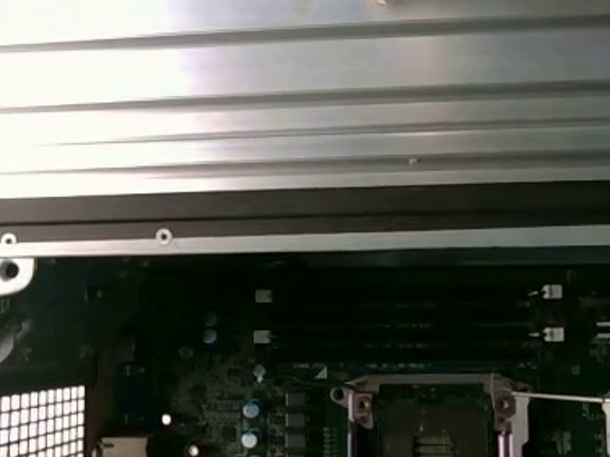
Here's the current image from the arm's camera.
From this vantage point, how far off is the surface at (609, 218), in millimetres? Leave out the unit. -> 175
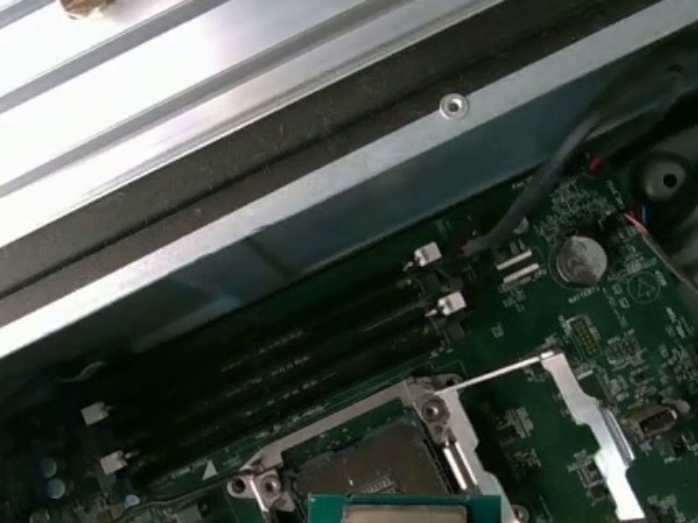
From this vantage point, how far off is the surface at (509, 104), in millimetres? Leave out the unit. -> 119
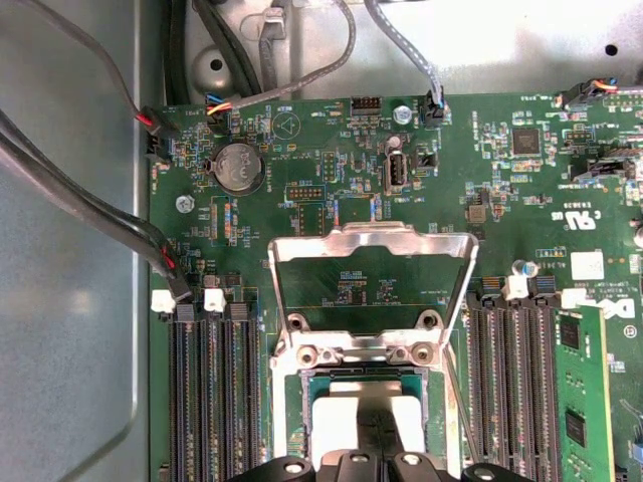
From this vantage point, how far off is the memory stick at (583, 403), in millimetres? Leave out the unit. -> 142
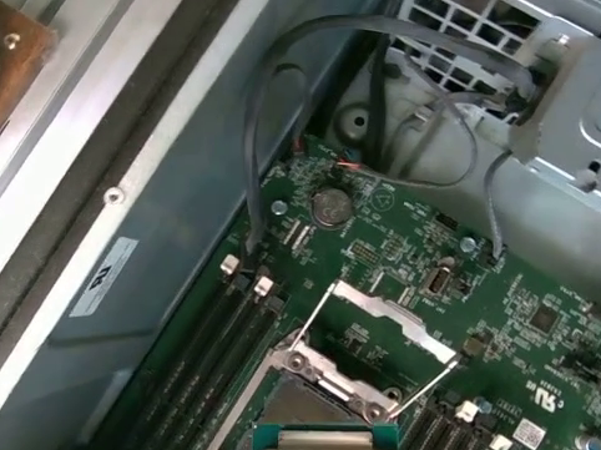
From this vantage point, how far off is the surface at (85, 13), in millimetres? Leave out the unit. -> 312
